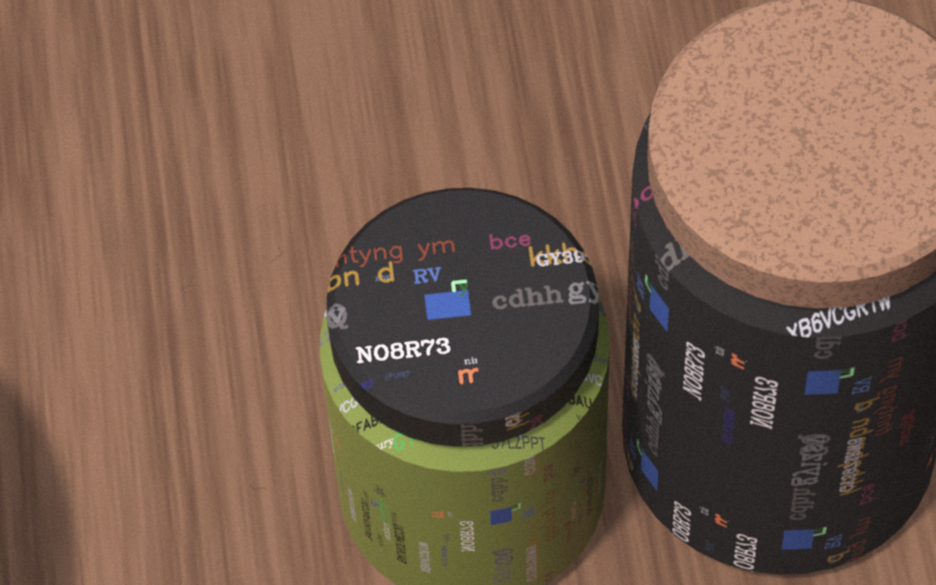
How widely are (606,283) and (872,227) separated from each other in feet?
0.561

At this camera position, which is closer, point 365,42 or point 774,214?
point 774,214

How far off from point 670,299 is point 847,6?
0.075m

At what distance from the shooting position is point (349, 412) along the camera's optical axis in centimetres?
70.2

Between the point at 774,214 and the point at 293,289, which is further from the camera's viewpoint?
the point at 293,289

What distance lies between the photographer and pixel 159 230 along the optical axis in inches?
32.34

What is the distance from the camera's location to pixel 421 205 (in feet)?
2.320

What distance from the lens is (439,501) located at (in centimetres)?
70.9

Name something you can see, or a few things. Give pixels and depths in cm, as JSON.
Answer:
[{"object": "jar", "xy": [786, 286], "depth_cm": 64.6}]

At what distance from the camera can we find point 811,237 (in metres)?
0.645

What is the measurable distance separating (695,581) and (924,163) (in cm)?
15.5

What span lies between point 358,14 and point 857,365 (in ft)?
0.781

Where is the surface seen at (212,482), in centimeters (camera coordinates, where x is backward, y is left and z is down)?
(-78.3, 6.5, 4.9)

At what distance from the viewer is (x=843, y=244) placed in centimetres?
64.4

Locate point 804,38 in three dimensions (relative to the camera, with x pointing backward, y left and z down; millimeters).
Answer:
(-671, -73, -55)

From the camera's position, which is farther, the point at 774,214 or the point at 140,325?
the point at 140,325

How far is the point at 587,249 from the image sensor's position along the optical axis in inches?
32.10

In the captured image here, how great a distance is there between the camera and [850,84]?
26.16 inches
